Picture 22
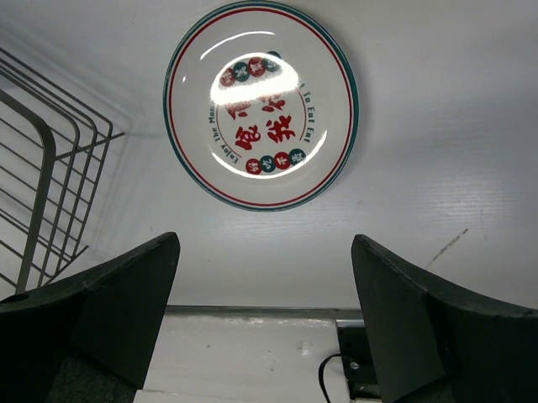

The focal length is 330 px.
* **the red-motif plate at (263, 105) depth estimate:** 29.6 cm
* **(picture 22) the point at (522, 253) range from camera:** 27.7 cm
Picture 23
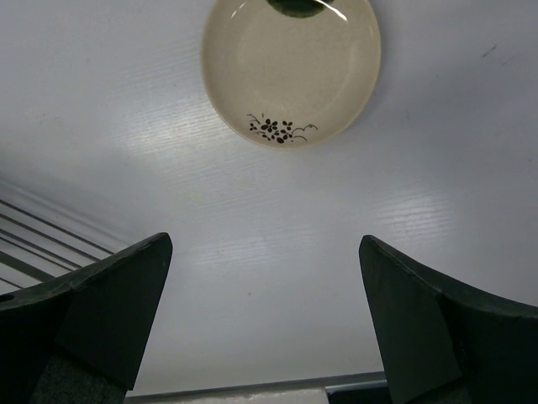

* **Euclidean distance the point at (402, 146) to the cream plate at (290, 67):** 12.8 cm
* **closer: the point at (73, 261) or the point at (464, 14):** the point at (464, 14)
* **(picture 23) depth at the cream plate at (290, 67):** 29.7 cm
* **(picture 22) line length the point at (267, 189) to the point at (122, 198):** 18.1 cm
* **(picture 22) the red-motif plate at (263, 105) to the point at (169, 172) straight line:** 12.8 cm
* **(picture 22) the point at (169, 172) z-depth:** 35.3 cm
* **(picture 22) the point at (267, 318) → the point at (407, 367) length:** 31.6 cm
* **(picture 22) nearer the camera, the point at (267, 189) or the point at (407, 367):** the point at (407, 367)
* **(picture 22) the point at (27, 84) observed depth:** 36.2 cm
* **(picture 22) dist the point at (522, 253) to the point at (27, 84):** 51.9 cm
